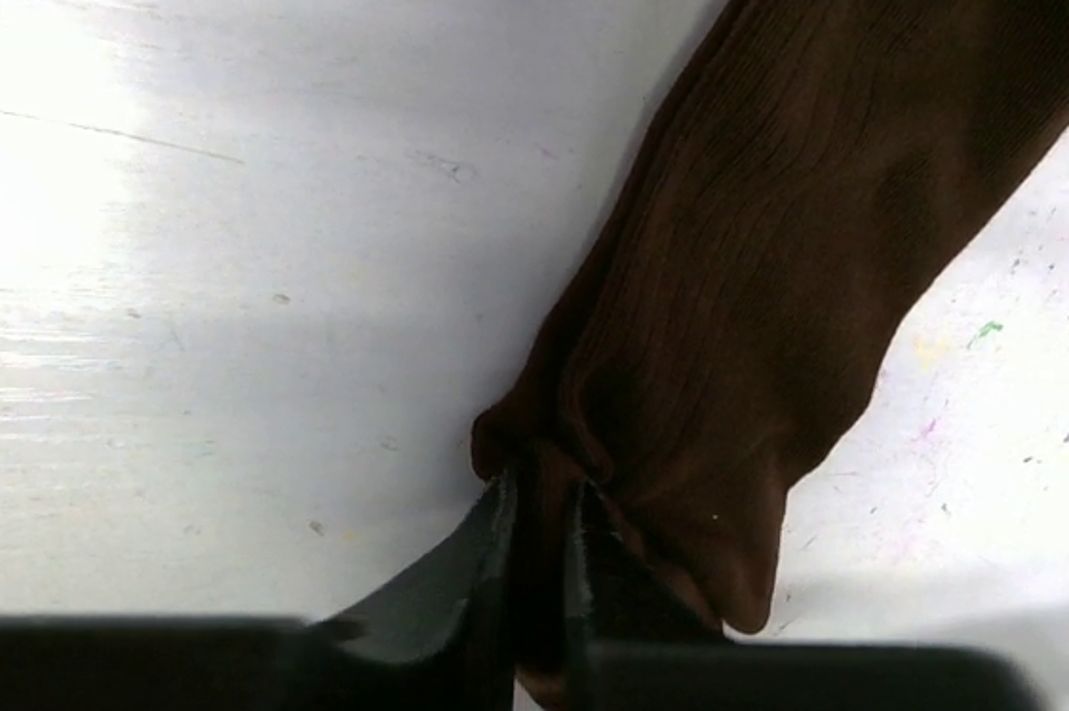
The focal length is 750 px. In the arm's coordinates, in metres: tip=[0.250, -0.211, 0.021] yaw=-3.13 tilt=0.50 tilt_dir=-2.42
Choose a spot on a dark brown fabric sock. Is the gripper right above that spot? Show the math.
Dark brown fabric sock: at (875, 88)
Spot straight below the gripper: (549, 494)
Gap right in the picture ≈ 0.068 m
Gap up in the picture ≈ 0.072 m
Picture right, in the arm's axes = (cos(yaw), sin(yaw)) = (cos(-3.13), sin(-3.13)) = (-1.000, -0.012)
Picture up, in the arm's axes = (-sin(yaw), cos(yaw)) = (0.012, -1.000)
Move = gap right × picture right + gap up × picture up = 0.068 × (-1.000, -0.012) + 0.072 × (0.012, -1.000) = (-0.067, -0.073) m
New position = tip + move = (0.250, -0.211) + (-0.067, -0.073) = (0.183, -0.284) m
Length of the move = √((-0.067)² + (-0.073)²) = 0.099 m
Lined up (within 0.02 m)? 0.099 ≥ 0.02, so no
